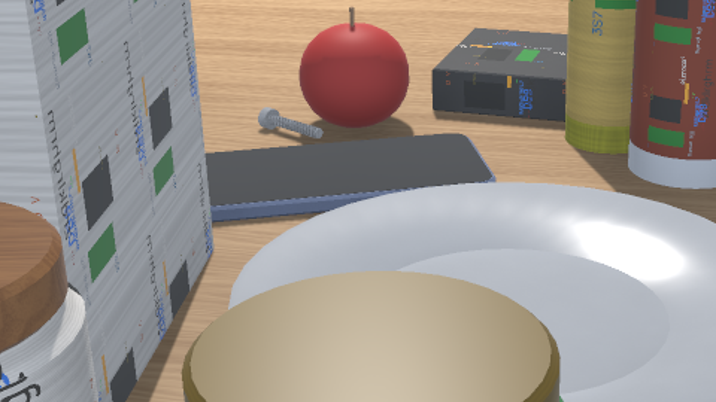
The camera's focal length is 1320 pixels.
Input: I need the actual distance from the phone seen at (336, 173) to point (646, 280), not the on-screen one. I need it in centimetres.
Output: Roughly 17.8 cm in a straight line.
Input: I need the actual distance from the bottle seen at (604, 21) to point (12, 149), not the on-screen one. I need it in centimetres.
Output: Roughly 35.1 cm in a straight line.
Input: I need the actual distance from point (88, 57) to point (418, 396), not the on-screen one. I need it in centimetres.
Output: Roughly 21.5 cm in a straight line.
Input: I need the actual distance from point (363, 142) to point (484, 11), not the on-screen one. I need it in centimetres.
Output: Roughly 30.2 cm in a straight line.
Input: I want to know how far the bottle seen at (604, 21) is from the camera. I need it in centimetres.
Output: About 65.9 cm from the camera.
